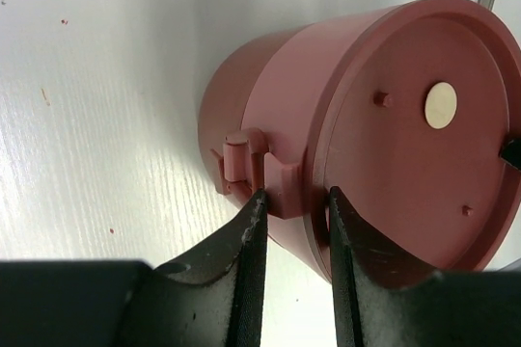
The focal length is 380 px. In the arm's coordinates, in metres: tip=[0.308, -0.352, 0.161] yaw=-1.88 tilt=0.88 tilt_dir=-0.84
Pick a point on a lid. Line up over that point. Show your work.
Lid: at (431, 98)
Where the gripper would land: (296, 196)
Offset right in the picture ≈ 0.064 m
Offset up in the picture ≈ 0.038 m
Picture right, in the arm's axes = (cos(yaw), sin(yaw)) = (cos(-1.88), sin(-1.88)) = (-0.304, -0.953)
Picture up, in the arm's axes = (-sin(yaw), cos(yaw)) = (0.953, -0.304)
Move = offset right * picture right + offset up * picture up = 0.064 * (-0.304, -0.953) + 0.038 * (0.953, -0.304) = (0.017, -0.073) m
Goal = tip + move = (0.308, -0.352) + (0.017, -0.073) = (0.325, -0.425) m
Distance to move = sqrt(0.017^2 + (-0.073)^2) = 0.075 m
Lined up before moving (within 0.02 m)? 0.075 >= 0.02, so no
